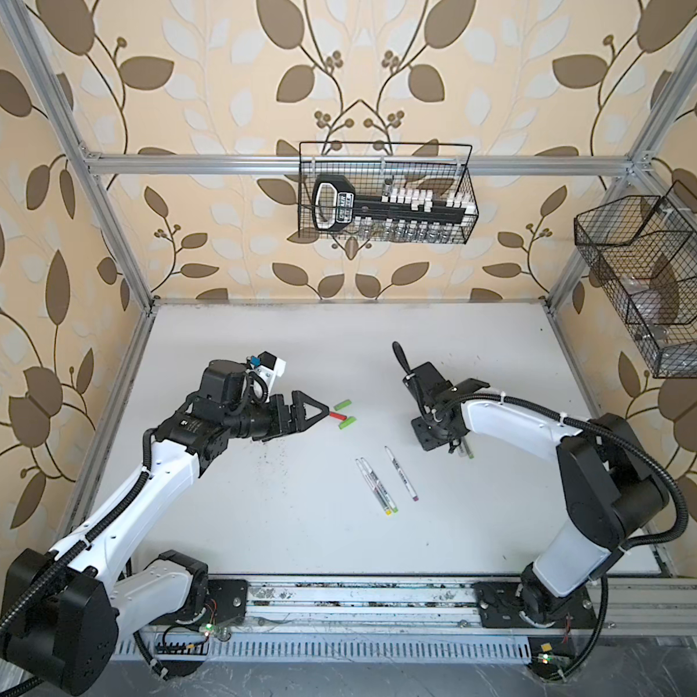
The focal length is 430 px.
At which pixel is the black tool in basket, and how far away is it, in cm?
(337, 205), 86.0 cm
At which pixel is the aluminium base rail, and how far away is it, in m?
(281, 620), 0.740 m
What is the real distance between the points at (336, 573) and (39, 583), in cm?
53.3
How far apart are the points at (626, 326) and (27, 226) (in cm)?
111.7
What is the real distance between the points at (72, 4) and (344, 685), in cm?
124.3
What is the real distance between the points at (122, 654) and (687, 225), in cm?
123.4
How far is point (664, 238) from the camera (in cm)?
82.0
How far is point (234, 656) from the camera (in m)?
0.708
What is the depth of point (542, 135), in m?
0.904
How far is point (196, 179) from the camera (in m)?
0.994
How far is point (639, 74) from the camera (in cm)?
81.9
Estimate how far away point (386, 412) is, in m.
1.008
